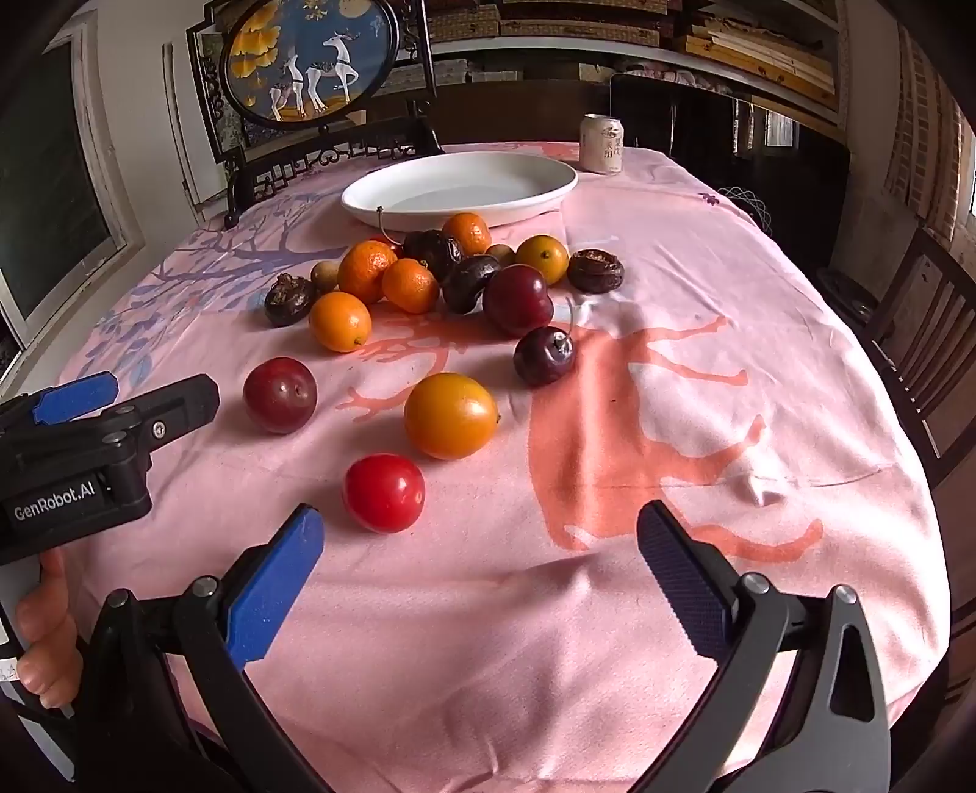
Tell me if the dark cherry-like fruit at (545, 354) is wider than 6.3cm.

no

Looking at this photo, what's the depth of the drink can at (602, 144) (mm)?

423mm

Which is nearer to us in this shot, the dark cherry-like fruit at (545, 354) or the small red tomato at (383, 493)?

the small red tomato

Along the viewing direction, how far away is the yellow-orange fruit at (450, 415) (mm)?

144mm

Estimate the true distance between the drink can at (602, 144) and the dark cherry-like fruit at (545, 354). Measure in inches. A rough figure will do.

18in

